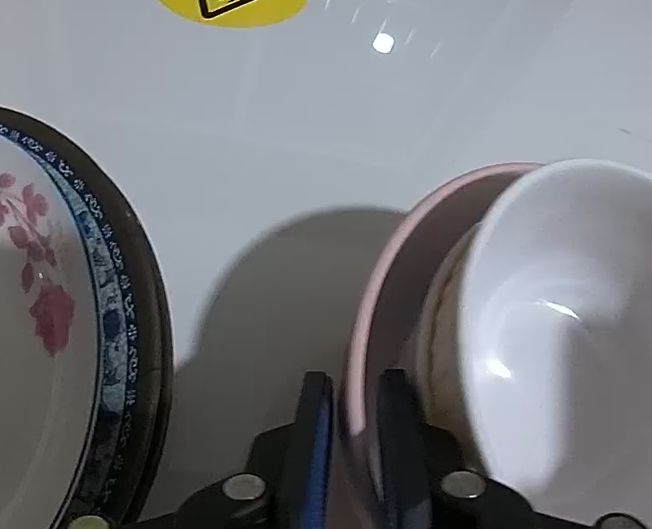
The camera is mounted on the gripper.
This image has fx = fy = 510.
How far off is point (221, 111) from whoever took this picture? 9.2 inches.
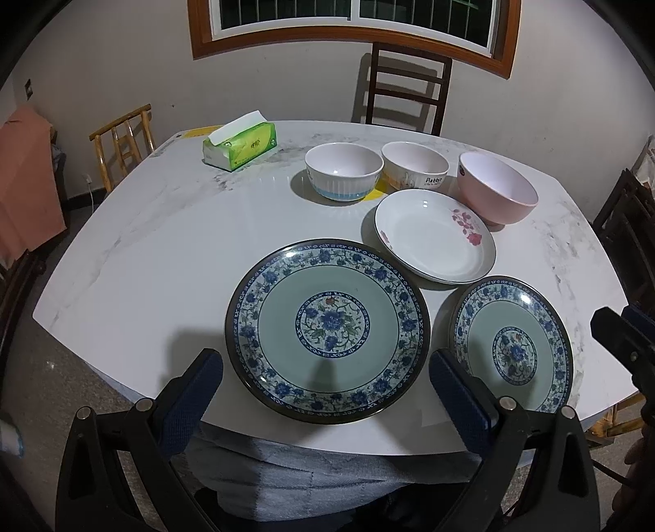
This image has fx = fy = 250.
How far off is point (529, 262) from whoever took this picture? 12.2 inches.
